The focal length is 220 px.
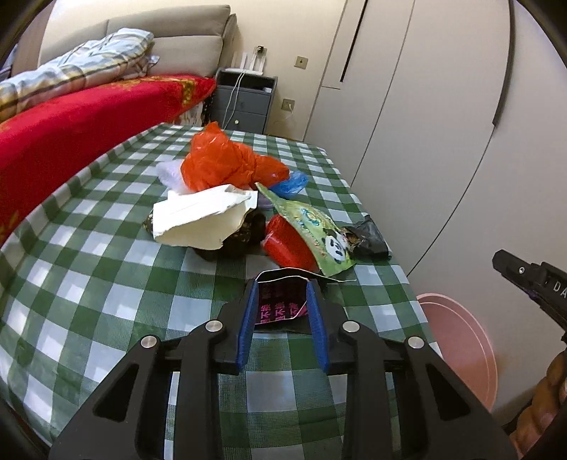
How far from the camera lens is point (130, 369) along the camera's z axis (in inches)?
1.91

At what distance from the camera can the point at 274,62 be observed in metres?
1.162

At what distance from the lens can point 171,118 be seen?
55.9 centimetres

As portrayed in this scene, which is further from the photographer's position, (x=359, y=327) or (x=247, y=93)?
(x=247, y=93)

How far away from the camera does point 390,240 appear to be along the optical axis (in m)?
0.554

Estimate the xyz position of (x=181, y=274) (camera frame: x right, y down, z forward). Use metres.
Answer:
(-0.090, 0.038, 0.174)

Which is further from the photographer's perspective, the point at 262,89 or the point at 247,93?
the point at 262,89

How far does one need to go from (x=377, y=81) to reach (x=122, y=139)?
32.88 inches

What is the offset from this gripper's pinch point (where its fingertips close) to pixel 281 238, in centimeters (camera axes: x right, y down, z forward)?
(-0.2, -2.8, 7.3)

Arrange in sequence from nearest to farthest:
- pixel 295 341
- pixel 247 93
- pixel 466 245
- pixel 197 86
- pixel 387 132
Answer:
1. pixel 295 341
2. pixel 466 245
3. pixel 387 132
4. pixel 197 86
5. pixel 247 93

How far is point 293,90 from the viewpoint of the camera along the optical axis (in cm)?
131.1

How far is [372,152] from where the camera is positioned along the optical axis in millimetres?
676

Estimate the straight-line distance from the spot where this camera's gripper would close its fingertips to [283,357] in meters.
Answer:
0.058

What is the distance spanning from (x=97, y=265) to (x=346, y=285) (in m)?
0.249

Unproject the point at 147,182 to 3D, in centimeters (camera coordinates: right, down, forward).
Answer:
(-20.0, -7.2, 26.9)

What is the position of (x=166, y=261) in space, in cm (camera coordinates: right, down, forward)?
(-10.9, 2.8, 17.9)

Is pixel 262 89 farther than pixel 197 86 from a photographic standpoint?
Yes

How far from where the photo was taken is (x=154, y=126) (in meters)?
0.442

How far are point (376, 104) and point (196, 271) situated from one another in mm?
792

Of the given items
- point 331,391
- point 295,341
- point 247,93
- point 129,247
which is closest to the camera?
point 331,391

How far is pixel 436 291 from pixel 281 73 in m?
1.523

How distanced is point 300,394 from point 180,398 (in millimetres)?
108

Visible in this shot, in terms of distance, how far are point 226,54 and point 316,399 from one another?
1587 millimetres

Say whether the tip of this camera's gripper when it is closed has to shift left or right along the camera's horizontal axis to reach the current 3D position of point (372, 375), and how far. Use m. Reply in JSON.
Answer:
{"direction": "right", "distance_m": 0.027}

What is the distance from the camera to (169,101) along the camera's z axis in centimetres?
53.1

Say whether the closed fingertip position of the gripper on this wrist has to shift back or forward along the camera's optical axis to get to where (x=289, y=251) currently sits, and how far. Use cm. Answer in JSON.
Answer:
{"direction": "forward", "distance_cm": 6.9}

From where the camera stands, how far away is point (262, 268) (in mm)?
205
